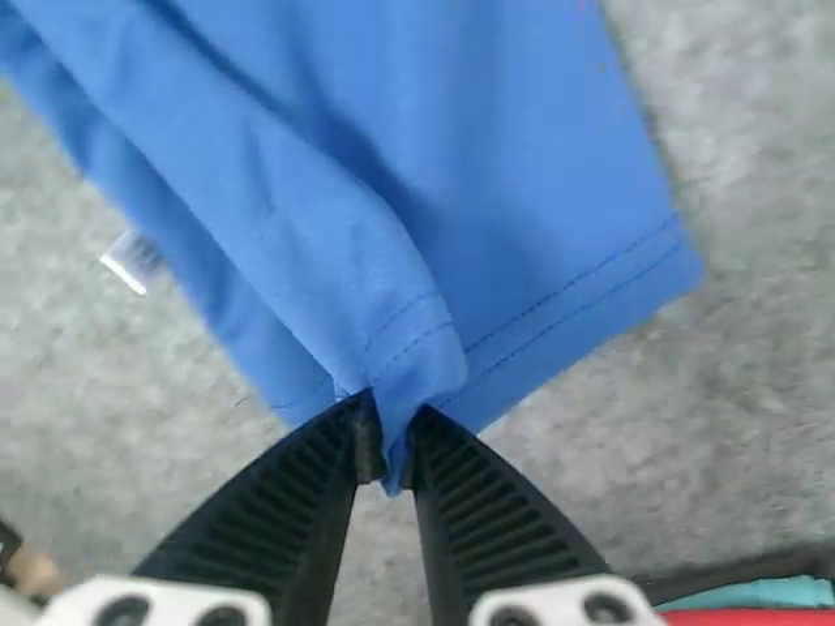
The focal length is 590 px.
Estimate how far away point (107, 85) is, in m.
0.14
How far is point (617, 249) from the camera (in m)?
0.16
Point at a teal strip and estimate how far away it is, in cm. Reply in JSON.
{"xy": [770, 594], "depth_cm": 20.5}
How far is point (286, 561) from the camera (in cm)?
8.3
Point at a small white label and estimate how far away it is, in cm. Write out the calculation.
Location: (125, 268)
Edge pixels: (115, 242), (154, 278)
Span in pixels = √((154 − 115)² + (278 − 242)²) = 53 px
Physical span ≈ 1.5 cm
Distance = focal length × physical span ÷ span in pixels = 590 × 1.5 ÷ 53 = 16.7 cm
